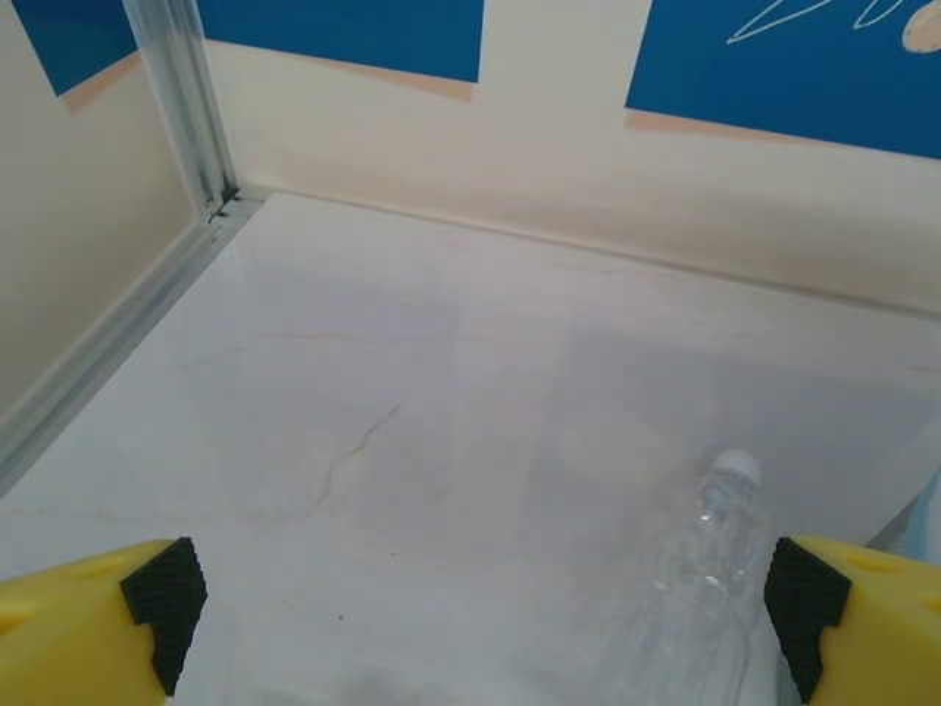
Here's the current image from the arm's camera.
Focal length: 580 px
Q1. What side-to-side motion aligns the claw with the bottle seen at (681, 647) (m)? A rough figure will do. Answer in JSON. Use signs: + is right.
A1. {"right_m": 0.11}

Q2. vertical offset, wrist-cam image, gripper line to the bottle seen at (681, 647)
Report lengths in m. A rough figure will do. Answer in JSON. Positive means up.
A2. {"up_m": -0.20}

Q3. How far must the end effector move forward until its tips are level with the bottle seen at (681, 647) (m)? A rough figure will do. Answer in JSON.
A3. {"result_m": 0.14}

